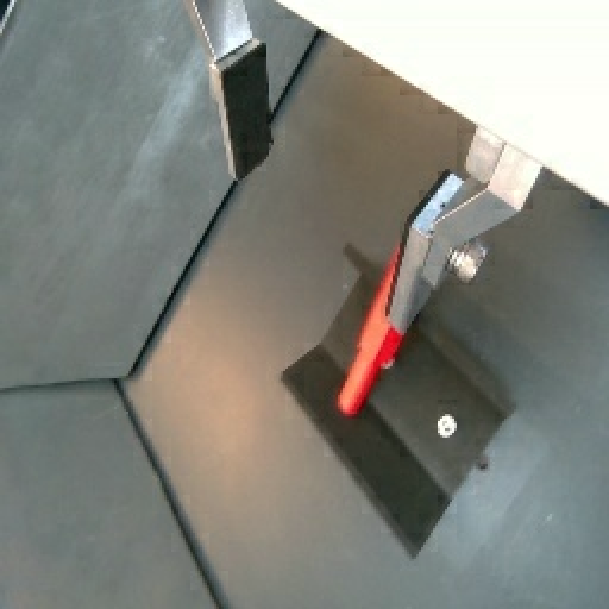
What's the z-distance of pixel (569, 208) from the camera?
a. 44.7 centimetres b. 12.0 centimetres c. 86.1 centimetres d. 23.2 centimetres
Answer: d
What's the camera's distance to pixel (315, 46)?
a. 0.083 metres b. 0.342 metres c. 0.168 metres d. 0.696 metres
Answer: b
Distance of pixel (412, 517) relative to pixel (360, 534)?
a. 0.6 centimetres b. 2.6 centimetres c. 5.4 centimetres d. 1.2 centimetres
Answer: c
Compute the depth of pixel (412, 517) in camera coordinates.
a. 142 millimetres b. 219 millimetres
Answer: b
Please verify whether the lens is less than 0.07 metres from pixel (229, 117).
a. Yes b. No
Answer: b
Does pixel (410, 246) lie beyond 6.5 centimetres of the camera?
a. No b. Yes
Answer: b
